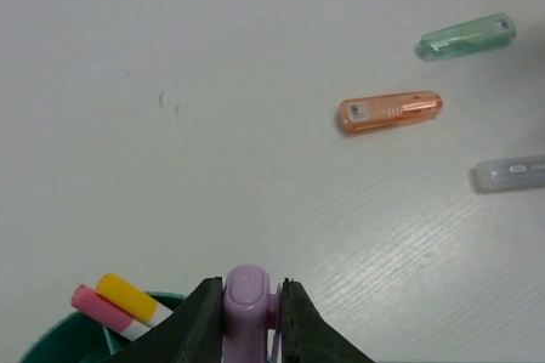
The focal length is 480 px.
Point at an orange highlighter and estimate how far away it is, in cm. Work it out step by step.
Pixel: (369, 113)
Opposite edges: (338, 118), (441, 102)
Span in pixels = √((441 − 338)² + (118 − 102)²) = 104 px
Actual span ≈ 8.6 cm
Depth = focal length × actual span / span in pixels = 480 × 8.6 / 104 = 39.7 cm
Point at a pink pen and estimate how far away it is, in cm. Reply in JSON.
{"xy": [86, 300], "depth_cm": 22.8}
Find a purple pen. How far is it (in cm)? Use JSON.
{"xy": [248, 285], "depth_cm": 14.0}
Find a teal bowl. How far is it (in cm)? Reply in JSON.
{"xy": [78, 342], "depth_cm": 25.0}
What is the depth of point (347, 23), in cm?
41.8
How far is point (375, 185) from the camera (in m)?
0.369
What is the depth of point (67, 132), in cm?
37.8
